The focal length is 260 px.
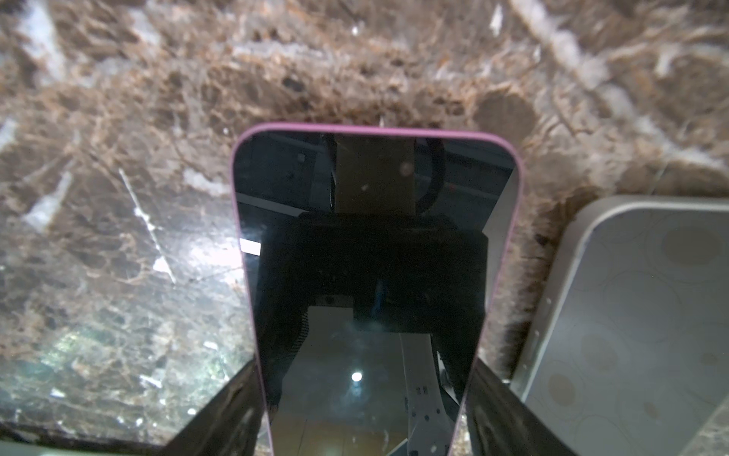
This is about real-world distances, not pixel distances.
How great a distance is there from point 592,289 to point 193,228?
0.390 feet

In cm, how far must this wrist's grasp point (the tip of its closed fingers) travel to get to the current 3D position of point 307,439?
3.2

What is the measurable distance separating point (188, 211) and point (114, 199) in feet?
0.068

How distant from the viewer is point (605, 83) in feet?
0.207

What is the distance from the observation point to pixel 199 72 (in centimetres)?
6.2

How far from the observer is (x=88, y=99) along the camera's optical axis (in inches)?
2.54

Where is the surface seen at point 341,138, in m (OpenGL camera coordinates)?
(-0.006, 0.021, -0.065)

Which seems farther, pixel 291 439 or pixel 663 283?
pixel 291 439

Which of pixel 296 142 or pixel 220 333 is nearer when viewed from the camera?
pixel 296 142

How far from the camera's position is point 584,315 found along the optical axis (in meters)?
0.078

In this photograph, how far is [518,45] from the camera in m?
0.060

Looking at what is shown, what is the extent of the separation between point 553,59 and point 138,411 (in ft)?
0.592

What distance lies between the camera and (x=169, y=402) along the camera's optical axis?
102 mm

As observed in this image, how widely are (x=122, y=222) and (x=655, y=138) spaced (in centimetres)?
15.1

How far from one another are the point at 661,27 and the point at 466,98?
0.150ft

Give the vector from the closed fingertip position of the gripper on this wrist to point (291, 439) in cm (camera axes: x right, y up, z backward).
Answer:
(-2.7, -2.5, -0.2)

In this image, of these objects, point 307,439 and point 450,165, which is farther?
point 307,439

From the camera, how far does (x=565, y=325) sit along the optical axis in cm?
7.9

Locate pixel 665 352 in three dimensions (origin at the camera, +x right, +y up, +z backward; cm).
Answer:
(9.8, -3.8, -8.3)

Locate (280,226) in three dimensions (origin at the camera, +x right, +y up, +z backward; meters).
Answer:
(-0.024, 0.000, -0.072)

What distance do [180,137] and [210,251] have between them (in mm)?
32

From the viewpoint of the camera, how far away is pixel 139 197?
7.3 cm

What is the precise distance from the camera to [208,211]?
0.244ft

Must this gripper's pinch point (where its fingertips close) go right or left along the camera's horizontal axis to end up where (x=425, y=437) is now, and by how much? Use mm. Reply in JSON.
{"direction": "right", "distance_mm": 24}

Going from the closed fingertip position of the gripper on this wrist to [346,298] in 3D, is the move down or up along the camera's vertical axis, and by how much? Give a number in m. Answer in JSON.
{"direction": "up", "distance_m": 0.030}
